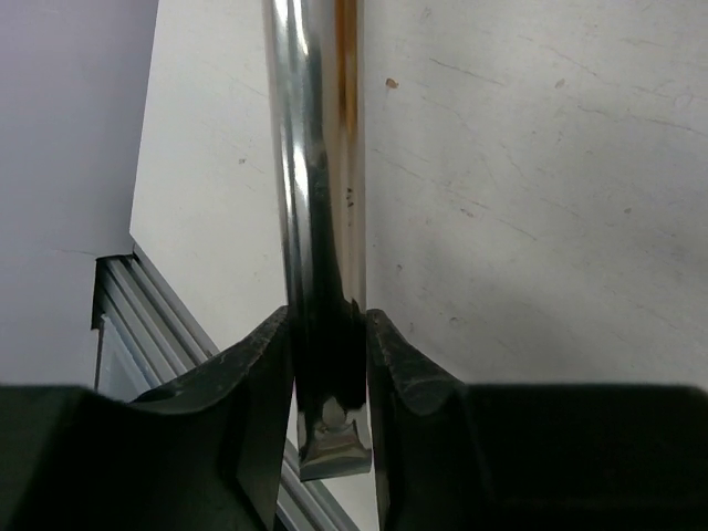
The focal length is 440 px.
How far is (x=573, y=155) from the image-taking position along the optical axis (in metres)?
0.142

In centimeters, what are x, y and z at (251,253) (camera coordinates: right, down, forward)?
(-6.0, -1.0, 27.6)

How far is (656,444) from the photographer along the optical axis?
3.1 cm

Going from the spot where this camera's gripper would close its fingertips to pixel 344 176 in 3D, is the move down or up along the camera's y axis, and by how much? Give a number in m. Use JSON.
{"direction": "up", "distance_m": 0.041}

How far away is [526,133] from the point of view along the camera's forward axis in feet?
0.497

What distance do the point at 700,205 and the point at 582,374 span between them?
0.062 m

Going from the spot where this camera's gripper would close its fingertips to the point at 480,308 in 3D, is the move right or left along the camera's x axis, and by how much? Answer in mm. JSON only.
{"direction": "right", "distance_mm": 58}

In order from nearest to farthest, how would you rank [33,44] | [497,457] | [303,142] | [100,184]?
1. [497,457]
2. [303,142]
3. [33,44]
4. [100,184]

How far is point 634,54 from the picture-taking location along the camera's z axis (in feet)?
0.418

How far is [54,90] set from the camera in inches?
13.89

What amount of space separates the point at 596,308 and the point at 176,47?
326 millimetres

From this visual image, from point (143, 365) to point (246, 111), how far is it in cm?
27.6

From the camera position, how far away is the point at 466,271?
17.3 cm

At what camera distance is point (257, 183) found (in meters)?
0.264

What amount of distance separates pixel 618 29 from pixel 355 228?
101 millimetres

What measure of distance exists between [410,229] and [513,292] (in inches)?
2.04

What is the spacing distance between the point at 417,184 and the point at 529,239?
0.053 meters

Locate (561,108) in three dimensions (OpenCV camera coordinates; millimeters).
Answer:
(72, -53, 143)

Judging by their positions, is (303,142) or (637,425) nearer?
(637,425)

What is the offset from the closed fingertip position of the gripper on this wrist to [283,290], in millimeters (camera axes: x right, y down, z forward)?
(-31, -4, 107)

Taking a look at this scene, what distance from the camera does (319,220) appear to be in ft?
0.373

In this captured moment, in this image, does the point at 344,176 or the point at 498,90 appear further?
the point at 498,90

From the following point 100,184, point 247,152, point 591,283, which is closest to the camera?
point 591,283

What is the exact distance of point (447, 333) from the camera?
18.1cm

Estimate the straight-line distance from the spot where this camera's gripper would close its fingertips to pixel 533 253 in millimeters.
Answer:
76

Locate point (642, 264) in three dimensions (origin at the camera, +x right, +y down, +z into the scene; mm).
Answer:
(90, -1, 131)

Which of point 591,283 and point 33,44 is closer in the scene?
point 591,283
